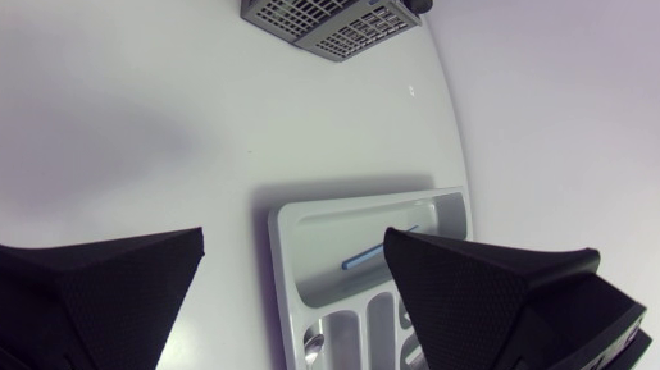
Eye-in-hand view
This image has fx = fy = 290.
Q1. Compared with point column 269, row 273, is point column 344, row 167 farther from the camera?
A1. yes

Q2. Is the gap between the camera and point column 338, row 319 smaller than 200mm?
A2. no

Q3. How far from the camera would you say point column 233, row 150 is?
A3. It's about 216mm away.

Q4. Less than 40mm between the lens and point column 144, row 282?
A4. no

